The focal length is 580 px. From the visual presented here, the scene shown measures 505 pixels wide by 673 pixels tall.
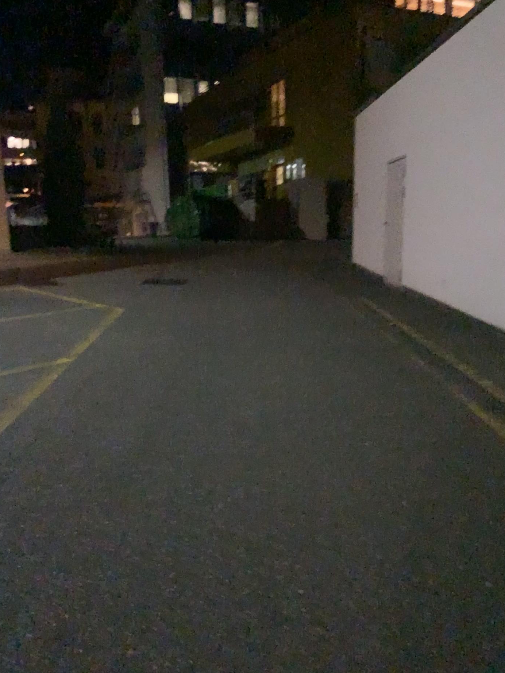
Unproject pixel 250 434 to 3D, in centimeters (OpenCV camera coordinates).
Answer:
(-1, 63, 373)

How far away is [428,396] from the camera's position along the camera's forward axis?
4.47 meters

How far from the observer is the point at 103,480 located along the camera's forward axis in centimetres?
308

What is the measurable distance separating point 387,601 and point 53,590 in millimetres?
1249

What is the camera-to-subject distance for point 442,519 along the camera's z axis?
2.75 metres

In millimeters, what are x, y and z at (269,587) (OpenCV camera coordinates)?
(66, 958, 2231)

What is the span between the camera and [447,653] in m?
1.90

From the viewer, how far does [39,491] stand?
2.96 meters

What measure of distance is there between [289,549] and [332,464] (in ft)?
2.95

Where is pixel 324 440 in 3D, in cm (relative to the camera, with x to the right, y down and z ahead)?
(45, 65, 365)

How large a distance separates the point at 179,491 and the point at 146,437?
775 mm

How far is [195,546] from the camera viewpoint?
2.50 metres

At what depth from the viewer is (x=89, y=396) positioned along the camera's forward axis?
442 centimetres

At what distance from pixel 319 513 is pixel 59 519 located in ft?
3.98

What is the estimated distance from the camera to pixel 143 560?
2.40 m

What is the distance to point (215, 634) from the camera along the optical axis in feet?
6.53

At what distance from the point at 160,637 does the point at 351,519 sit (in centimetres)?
110

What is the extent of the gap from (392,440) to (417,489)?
0.64 metres
